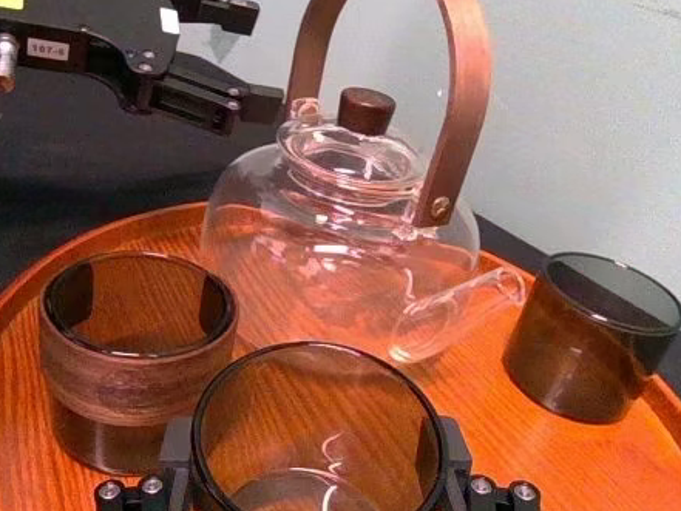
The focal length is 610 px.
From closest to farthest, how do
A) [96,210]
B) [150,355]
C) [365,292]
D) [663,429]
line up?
[150,355] < [365,292] < [663,429] < [96,210]

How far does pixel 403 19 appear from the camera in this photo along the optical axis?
56.2 cm

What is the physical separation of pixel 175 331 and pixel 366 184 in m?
0.106

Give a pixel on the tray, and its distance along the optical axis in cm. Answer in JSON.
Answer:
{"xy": [658, 494], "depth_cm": 27.7}

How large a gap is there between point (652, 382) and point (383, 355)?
15.3cm

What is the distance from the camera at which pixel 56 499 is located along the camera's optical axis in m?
0.206

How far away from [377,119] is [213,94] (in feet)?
0.257

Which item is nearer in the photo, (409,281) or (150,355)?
(150,355)

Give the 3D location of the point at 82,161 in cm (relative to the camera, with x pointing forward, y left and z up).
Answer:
(45.5, 19.9, 7.3)

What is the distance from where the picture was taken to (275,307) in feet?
0.908

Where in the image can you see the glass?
[318, 454]

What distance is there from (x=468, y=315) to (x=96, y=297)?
6.13 inches

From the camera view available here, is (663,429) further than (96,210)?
No

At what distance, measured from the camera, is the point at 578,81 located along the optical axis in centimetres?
45.6

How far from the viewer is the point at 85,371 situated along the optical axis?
0.628 ft

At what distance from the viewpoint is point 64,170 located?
43.6 cm

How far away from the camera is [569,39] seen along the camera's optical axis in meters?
0.455

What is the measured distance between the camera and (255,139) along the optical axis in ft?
1.842

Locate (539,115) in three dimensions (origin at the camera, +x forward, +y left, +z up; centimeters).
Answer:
(48.4, -15.4, 10.9)
